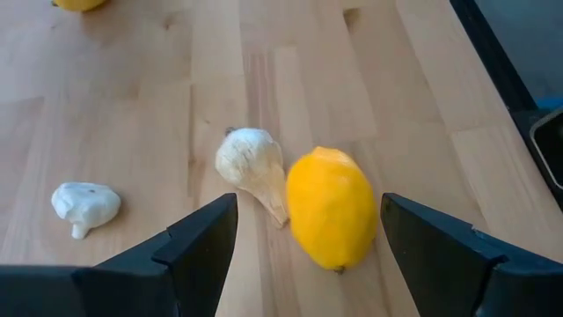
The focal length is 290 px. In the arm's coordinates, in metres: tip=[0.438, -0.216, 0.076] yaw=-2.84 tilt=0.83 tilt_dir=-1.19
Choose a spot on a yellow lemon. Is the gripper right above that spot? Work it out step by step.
Yellow lemon: pixel (331, 202)
Spot straight below the gripper: (311, 232)
Offset right in the image ≈ 0.011 m
Offset up in the image ≈ 0.012 m
Image right, in the arm's axes = (cos(yaw), sin(yaw)) = (cos(-2.84), sin(-2.84)) = (-0.955, -0.297)
Image up, in the arm's axes = (-sin(yaw), cos(yaw)) = (0.297, -0.955)
Move = offset right * image right + offset up * image up = 0.011 * (-0.955, -0.297) + 0.012 * (0.297, -0.955) = (-0.007, -0.015) m
Goal = tip + move = (0.438, -0.216) + (-0.007, -0.015) = (0.431, -0.231) m
Distance to move = sqrt((-0.007)^2 + (-0.015)^2) = 0.017 m
Lined up (within 0.02 m)? 0.017 < 0.02, so yes
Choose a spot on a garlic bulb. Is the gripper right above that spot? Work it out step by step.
Garlic bulb: pixel (249, 158)
Spot straight below the gripper: (311, 232)
Offset right in the image ≈ -0.033 m
Offset up in the image ≈ 0.044 m
Image right, in the arm's axes = (cos(yaw), sin(yaw)) = (cos(-2.84), sin(-2.84)) = (-0.955, -0.297)
Image up, in the arm's axes = (-sin(yaw), cos(yaw)) = (0.297, -0.955)
Move = offset right * image right + offset up * image up = -0.033 * (-0.955, -0.297) + 0.044 * (0.297, -0.955) = (0.045, -0.032) m
Goal = tip + move = (0.438, -0.216) + (0.045, -0.032) = (0.483, -0.248) m
Distance to move = sqrt(0.045^2 + (-0.032)^2) = 0.055 m
Lined up (within 0.02 m)? 0.055 >= 0.02, so no
